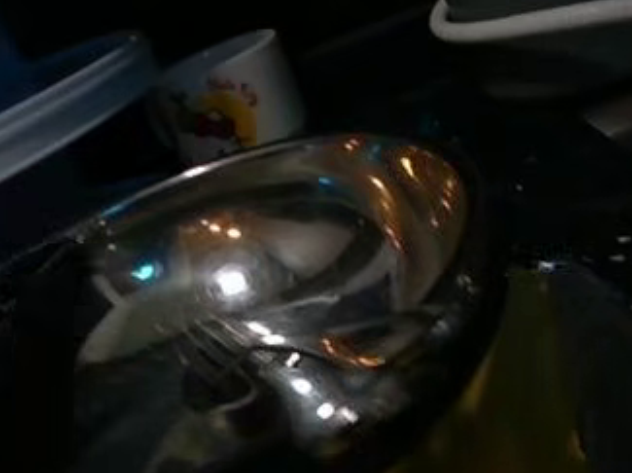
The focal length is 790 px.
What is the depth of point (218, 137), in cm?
47.5
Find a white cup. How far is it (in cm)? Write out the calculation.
Location: (228, 102)
Opposite edges: (164, 123), (292, 76)
Size in pixels = √((292 − 164)² + (123 − 76)²) = 136 px
Actual size ≈ 8.4 cm
Depth = focal length × actual size ÷ size in pixels = 790 × 8.4 ÷ 136 = 48.8 cm
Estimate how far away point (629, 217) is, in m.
0.31
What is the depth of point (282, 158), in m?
0.26
